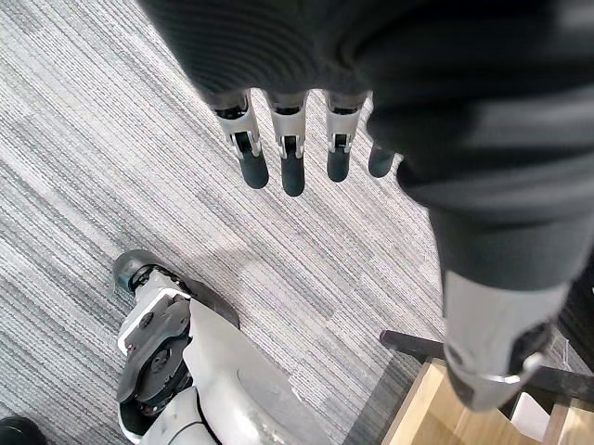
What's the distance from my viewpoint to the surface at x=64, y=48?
Approximately 43.2 cm.
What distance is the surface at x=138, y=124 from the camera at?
About 45.4 cm from the camera.
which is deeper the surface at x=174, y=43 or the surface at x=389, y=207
The surface at x=389, y=207 is the more distant one.
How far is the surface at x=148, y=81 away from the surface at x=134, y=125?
Just about 8.1 cm.
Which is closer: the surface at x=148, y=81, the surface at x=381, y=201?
It looks like the surface at x=148, y=81 is nearer.
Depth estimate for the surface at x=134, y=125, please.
Estimated at 45.2 cm.
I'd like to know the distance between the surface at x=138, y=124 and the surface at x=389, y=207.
That's roughly 47.7 cm.
